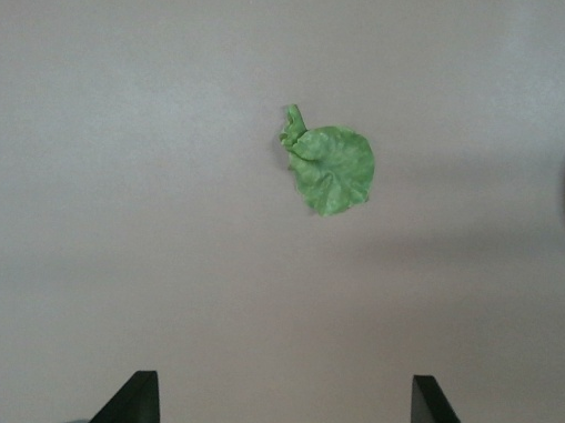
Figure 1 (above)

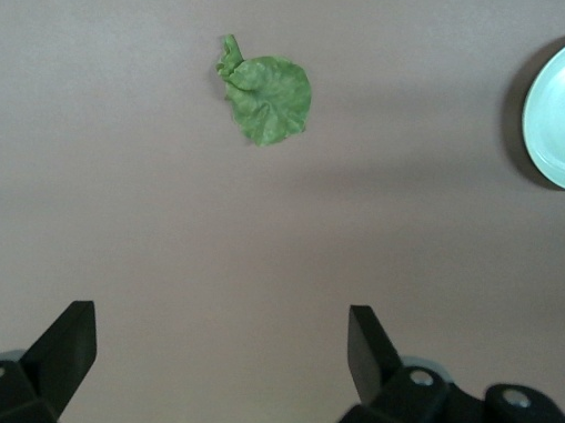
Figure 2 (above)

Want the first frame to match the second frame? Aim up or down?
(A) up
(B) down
(B) down
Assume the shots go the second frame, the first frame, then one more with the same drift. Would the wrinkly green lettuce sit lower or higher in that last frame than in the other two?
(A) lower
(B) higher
(A) lower
